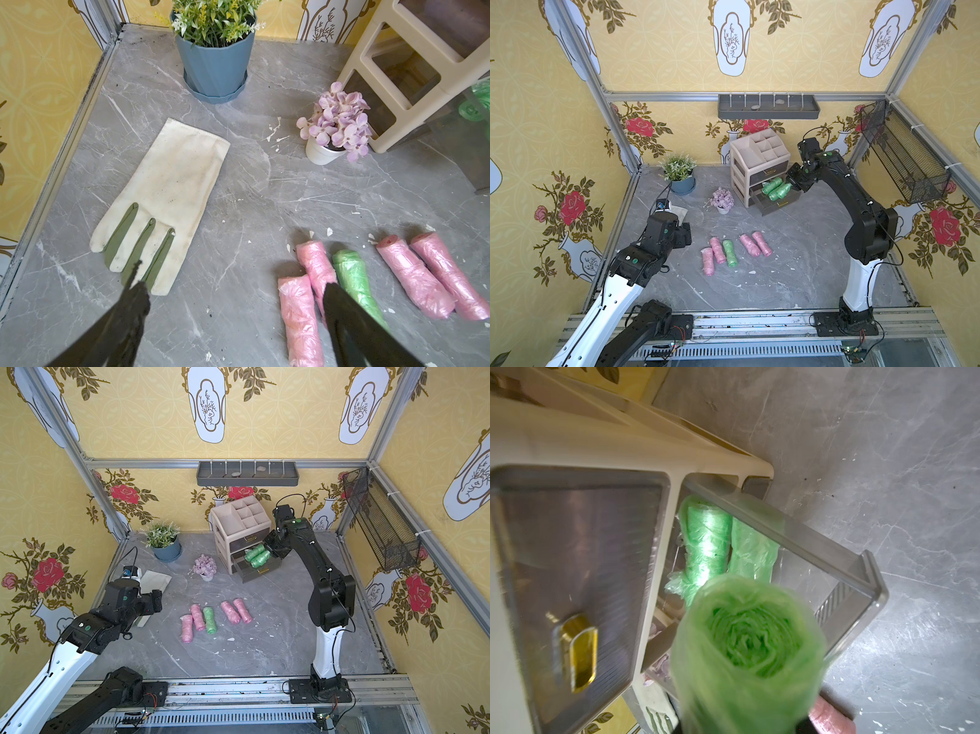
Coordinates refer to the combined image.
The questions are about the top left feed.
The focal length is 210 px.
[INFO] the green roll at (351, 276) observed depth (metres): 0.287
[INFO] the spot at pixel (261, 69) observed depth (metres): 0.455
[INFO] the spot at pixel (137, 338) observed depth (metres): 0.085
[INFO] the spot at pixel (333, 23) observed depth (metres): 0.492
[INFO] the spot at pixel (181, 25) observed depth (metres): 0.253
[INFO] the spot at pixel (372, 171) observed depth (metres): 0.382
